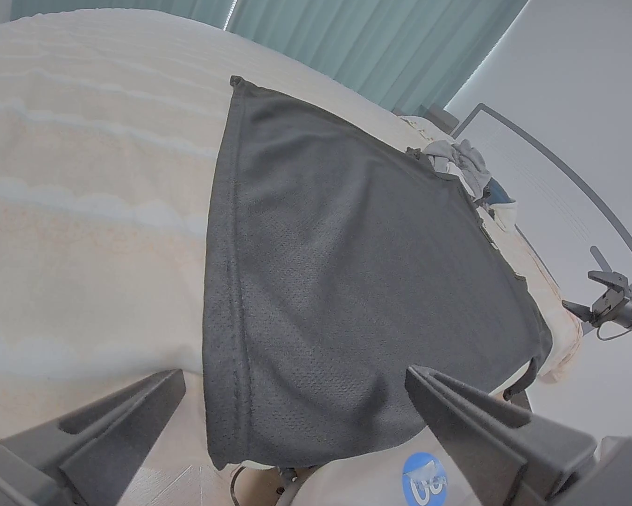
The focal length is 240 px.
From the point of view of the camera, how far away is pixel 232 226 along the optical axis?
0.122m

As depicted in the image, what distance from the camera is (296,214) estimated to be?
159 mm

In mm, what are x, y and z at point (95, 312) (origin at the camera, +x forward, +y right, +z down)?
(65, -79, 22)

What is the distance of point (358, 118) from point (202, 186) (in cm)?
54.3

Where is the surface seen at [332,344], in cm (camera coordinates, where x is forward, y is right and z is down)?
(11.6, 0.8, 4.5)

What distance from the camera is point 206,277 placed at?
0.100 meters

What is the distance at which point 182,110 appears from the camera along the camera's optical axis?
0.584 feet

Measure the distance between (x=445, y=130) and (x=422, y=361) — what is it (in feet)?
6.485

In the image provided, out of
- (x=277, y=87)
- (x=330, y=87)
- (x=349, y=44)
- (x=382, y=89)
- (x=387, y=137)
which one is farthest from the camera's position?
(x=382, y=89)

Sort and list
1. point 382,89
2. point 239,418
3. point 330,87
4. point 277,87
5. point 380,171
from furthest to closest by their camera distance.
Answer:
point 382,89 → point 330,87 → point 277,87 → point 380,171 → point 239,418

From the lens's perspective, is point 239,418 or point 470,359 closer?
point 239,418

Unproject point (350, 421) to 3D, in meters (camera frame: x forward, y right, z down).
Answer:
(0.101, 0.018, 0.079)

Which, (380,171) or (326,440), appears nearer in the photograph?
(326,440)

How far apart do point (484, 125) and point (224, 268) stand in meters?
1.971

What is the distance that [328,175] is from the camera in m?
0.223

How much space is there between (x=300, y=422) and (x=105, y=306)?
0.298ft

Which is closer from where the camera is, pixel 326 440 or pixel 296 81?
pixel 326 440

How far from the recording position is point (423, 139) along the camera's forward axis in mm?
1163

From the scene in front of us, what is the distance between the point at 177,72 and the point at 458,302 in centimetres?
41.6

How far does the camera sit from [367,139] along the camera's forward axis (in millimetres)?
419

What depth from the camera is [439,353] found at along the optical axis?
16.3 cm

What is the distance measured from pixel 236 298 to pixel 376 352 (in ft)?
0.271

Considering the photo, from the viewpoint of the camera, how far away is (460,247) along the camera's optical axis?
326mm
